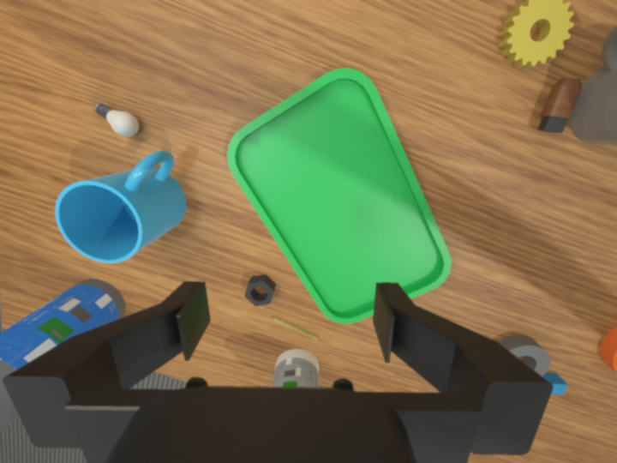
Please verify whether the lens is less than 120 millimetres from pixel <500, 19>.
no

Say the depth of the gear at <548, 39>. In millimeters, please.
Close to 240 millimetres.

Identify whichever of the bulb at <118, 120> and the nut at <257, 296> lies farther from the camera.
My answer is the nut.

